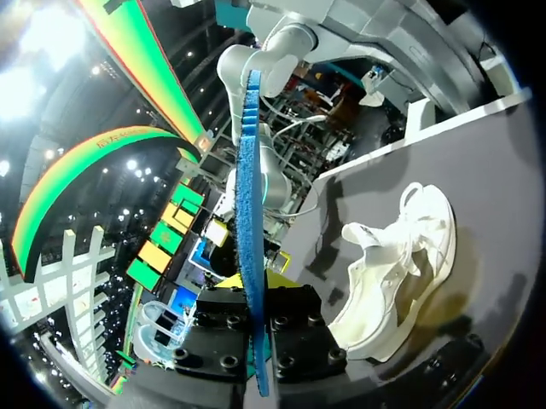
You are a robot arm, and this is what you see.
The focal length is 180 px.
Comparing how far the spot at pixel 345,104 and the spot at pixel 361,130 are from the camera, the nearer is the spot at pixel 361,130.
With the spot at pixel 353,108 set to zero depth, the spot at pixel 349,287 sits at -2.65 m.
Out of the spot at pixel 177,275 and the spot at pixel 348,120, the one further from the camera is the spot at pixel 177,275.
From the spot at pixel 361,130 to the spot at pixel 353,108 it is 0.90 m.
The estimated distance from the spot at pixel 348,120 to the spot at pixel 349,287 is 3.63 m.
